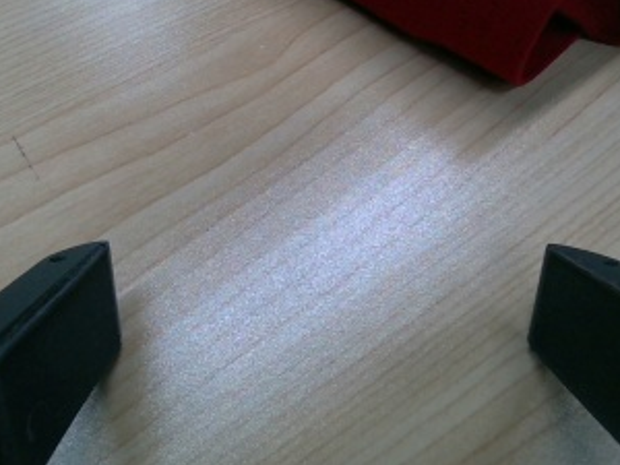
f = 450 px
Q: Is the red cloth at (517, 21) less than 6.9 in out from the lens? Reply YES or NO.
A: YES
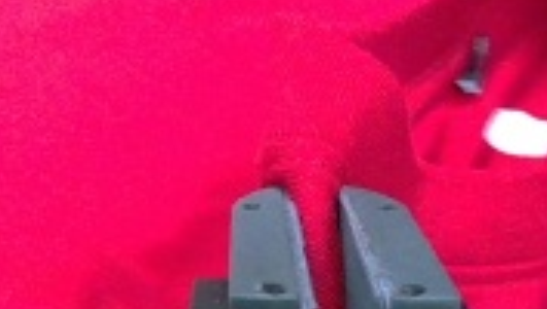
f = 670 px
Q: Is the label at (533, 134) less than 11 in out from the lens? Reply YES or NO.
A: YES
